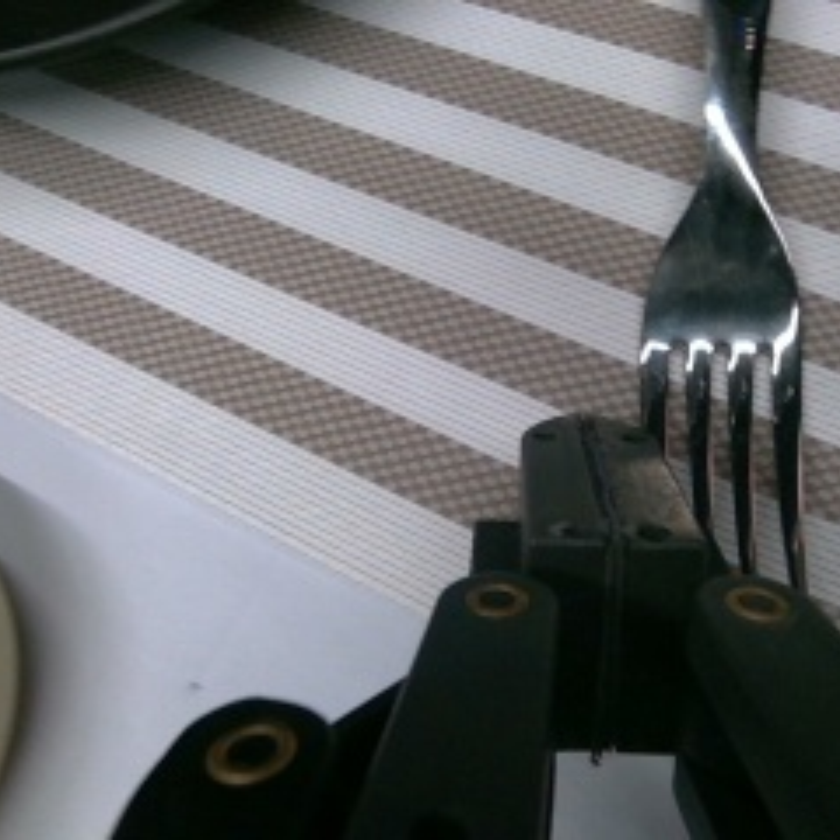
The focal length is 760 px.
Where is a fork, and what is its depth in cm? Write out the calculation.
Position in the image: (722, 295)
Edges: (650, 295), (797, 293)
Apparent size = √((797 − 650)² + (295 − 293)²) = 147 px
Physical size ≈ 2.3 cm
Depth = focal length × physical size / apparent size = 760 × 2.3 / 147 = 11.9 cm
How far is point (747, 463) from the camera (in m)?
0.11
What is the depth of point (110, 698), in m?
0.12
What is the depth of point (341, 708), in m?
0.11
